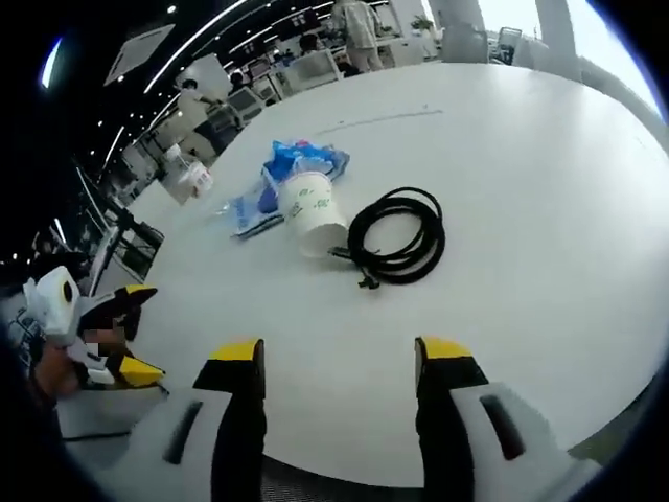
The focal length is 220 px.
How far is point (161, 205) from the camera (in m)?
1.48
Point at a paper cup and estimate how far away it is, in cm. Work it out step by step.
Position in the image: (307, 206)
Opposite edges: (288, 224), (335, 205)
Size in pixels = √((335 - 288)² + (224 - 205)²) = 51 px
Actual size ≈ 5.4 cm
Depth = focal length · actual size / size in pixels = 220 · 5.4 / 51 = 23.3 cm
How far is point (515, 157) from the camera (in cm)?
22.7
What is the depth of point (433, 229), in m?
0.21
